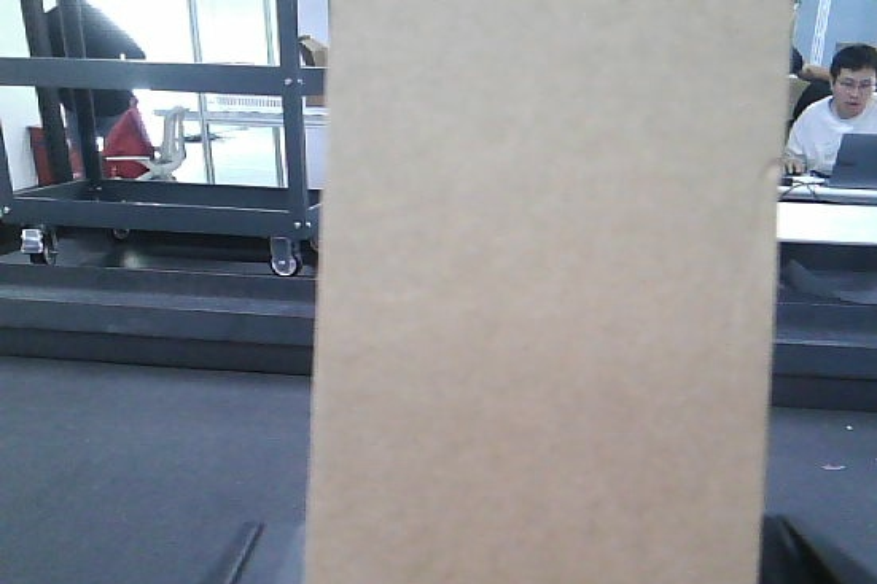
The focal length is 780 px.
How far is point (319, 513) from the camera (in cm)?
8.4
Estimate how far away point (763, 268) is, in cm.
8.3
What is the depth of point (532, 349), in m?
0.083
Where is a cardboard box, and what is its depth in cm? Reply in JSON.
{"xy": [535, 398], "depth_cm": 8.3}
